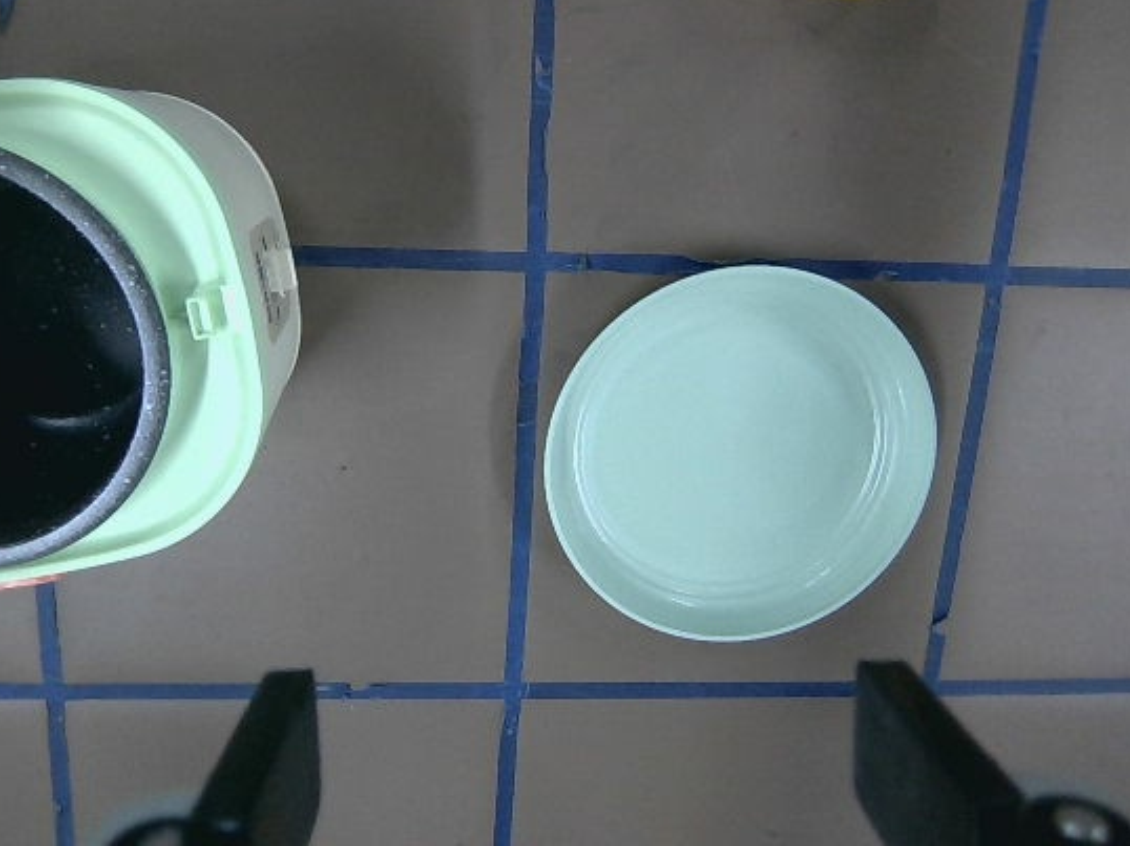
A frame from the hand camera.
- the green plate at (744, 435) span across: 20 centimetres
- the green plate at (744, 435) z-depth: 51 centimetres
